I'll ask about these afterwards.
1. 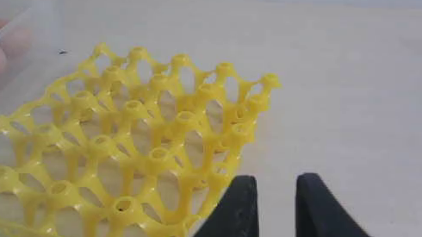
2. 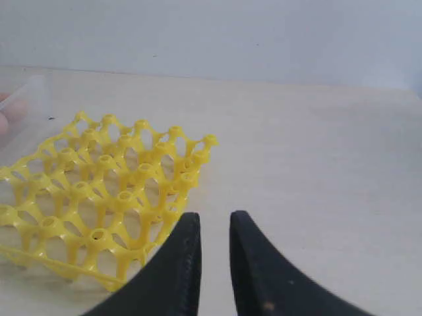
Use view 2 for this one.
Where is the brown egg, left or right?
left
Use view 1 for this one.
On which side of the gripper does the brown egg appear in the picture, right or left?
left
